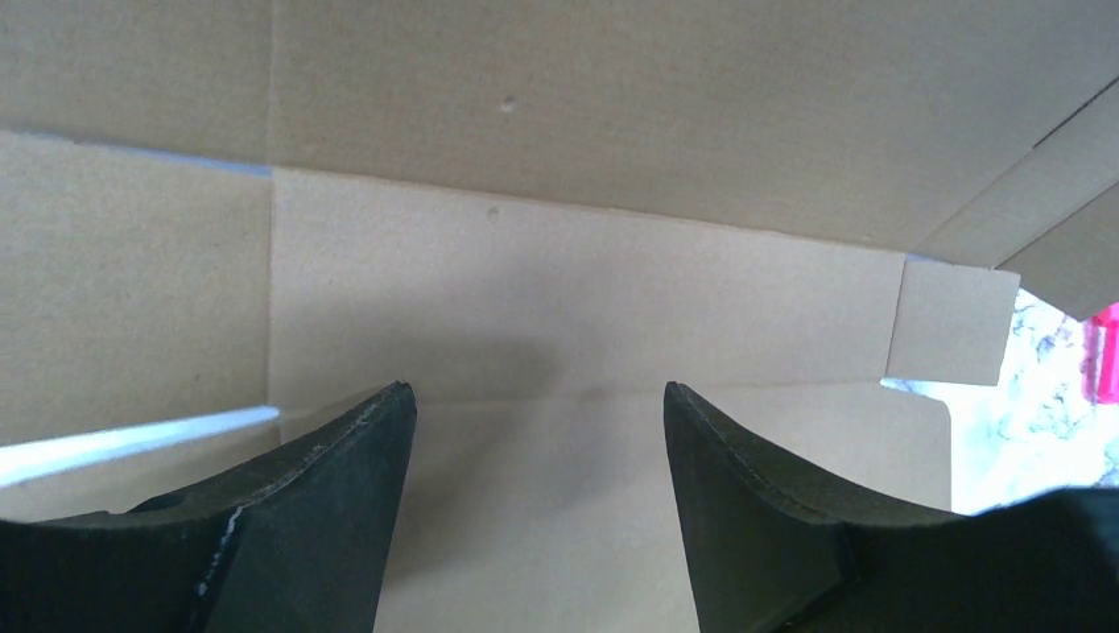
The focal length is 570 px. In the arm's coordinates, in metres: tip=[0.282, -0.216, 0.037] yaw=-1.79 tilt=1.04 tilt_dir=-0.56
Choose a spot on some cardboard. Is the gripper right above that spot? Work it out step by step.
Cardboard: pixel (137, 230)
Where the gripper would land: (503, 392)
Offset right in the image ≈ -0.087 m
Offset up in the image ≈ 0.035 m
Image right, in the arm's axes = (cos(yaw), sin(yaw)) = (cos(-1.79), sin(-1.79)) = (-0.217, -0.976)
Image up, in the arm's axes = (-sin(yaw), cos(yaw)) = (0.976, -0.217)
Move = offset right × image right + offset up × image up = -0.087 × (-0.217, -0.976) + 0.035 × (0.976, -0.217) = (0.053, 0.077) m
Goal = tip + move = (0.282, -0.216) + (0.053, 0.077) = (0.335, -0.139) m
Distance to move = √(0.053² + 0.077²) = 0.093 m
Lined up (within 0.02 m)? 0.093 ≥ 0.02, so no
